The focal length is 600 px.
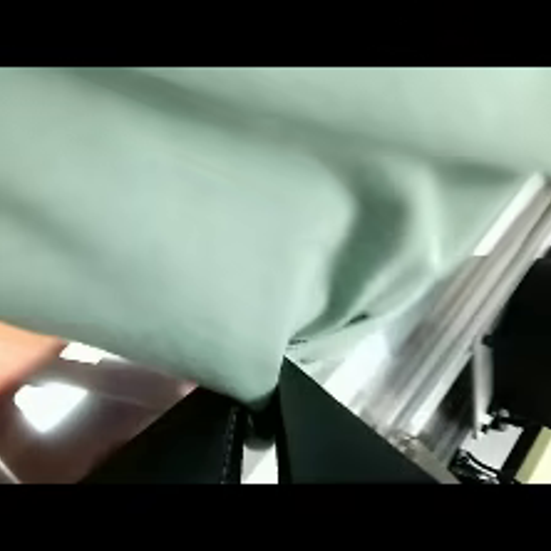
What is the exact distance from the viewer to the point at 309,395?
5.38 inches

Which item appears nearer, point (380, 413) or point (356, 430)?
point (356, 430)

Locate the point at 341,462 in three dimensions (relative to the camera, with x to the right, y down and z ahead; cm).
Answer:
(1.2, 3.5, 11.3)

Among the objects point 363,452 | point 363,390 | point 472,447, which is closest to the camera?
point 363,452

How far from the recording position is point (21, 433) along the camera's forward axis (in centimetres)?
13.5

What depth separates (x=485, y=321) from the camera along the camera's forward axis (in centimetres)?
44.2

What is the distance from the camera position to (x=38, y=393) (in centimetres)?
14.8

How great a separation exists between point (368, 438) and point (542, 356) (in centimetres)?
37.3

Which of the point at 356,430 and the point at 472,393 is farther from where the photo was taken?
the point at 472,393

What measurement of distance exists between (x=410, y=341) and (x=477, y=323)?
0.237 feet

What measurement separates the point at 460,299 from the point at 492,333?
42 mm

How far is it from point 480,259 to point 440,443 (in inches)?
6.06

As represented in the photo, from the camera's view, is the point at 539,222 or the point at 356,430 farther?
the point at 539,222

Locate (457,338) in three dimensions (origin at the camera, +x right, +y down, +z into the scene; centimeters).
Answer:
(13.1, 4.6, 43.3)

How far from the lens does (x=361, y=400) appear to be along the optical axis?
0.37 metres

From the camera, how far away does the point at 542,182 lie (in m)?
0.49

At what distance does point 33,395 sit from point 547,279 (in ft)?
1.35

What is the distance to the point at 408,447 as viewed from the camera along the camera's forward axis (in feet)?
1.27

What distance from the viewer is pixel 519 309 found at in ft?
1.49

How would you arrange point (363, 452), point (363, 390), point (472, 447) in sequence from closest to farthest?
1. point (363, 452)
2. point (363, 390)
3. point (472, 447)

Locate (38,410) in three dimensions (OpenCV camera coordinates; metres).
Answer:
(-0.059, 0.034, 0.147)

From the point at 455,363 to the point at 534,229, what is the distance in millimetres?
140

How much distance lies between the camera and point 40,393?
0.493ft
